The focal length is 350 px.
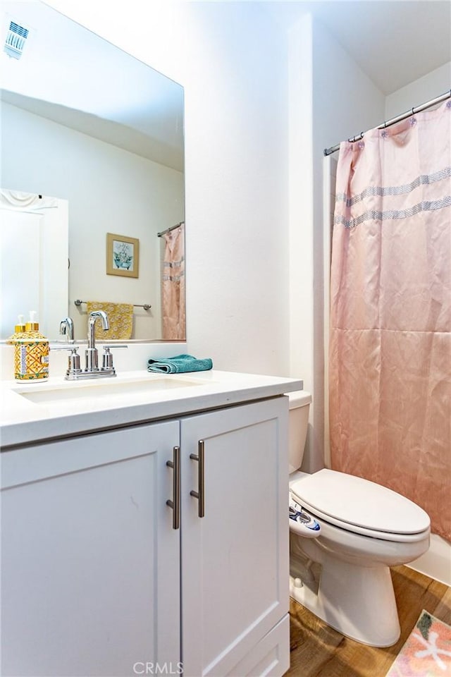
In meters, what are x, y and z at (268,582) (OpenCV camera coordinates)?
(0.11, 0.63, 0.90)

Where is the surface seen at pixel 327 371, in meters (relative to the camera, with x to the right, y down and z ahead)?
(0.51, 0.17, 1.75)

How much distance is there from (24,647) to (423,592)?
4.80 ft

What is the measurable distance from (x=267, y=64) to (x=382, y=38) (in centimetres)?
64

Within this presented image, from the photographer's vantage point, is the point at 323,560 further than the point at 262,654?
Yes

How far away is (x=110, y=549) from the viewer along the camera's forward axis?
1.97ft

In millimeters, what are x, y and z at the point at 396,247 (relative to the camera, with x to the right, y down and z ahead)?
(747, -399, 1528)

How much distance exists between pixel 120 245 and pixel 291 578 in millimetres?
1422

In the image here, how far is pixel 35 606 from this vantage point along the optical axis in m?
0.52

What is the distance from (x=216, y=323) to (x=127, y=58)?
96 cm

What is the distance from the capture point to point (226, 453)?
792mm

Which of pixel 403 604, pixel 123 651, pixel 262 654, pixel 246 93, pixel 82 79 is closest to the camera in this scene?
pixel 123 651

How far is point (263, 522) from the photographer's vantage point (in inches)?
34.7

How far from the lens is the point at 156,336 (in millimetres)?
1258

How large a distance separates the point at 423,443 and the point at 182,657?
1.19 m

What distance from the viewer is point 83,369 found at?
3.34ft

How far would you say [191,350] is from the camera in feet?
4.41

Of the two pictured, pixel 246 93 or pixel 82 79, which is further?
pixel 246 93

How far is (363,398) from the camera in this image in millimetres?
1605

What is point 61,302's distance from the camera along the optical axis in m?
1.05

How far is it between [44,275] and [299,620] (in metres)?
1.43

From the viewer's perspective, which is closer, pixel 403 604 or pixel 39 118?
pixel 39 118

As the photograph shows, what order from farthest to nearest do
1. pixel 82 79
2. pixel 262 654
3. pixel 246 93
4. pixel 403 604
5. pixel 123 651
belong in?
pixel 246 93
pixel 403 604
pixel 82 79
pixel 262 654
pixel 123 651
